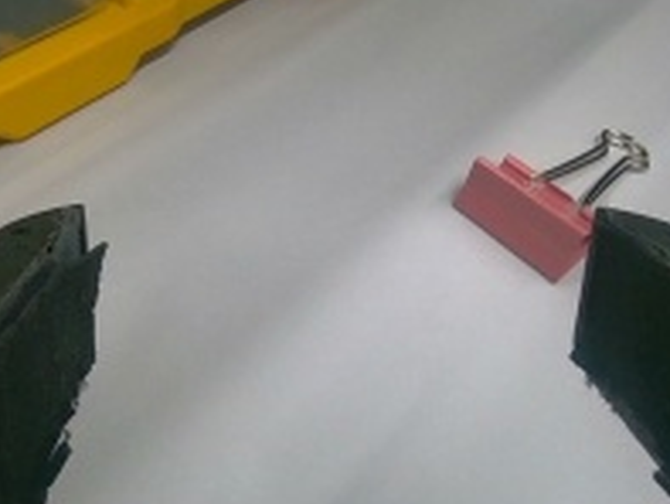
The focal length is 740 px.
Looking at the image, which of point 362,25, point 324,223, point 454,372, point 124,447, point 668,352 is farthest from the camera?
point 362,25

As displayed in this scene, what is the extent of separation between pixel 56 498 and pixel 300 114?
0.523 feet

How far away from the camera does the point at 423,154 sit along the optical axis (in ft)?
0.879

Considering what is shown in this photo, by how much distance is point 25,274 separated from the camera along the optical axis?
77 mm

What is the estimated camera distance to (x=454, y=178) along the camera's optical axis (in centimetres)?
26.2

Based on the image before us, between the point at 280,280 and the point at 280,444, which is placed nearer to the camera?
the point at 280,444

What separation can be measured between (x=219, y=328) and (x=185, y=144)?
0.079m

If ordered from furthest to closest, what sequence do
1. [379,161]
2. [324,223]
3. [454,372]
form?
[379,161] > [324,223] > [454,372]

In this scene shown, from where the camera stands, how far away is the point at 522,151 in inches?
10.85

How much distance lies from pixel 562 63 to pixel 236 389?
20.4 cm

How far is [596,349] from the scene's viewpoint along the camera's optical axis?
102 mm

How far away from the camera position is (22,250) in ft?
0.270

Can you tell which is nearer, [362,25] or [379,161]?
[379,161]

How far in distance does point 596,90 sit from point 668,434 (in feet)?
0.789

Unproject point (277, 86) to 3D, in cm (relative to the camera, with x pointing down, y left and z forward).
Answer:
(-6.5, 2.3, 28.5)

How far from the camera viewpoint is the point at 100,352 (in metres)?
0.202

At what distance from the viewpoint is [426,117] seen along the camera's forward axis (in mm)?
283

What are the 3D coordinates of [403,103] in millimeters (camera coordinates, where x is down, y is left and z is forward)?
(-57, -26, 286)

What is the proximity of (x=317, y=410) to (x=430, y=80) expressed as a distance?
15.5cm

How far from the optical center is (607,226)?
0.098 m

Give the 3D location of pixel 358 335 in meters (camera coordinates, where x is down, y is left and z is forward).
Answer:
(0.024, -0.006, 0.216)

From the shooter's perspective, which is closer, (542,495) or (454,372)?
(542,495)

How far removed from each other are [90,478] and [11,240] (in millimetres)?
111
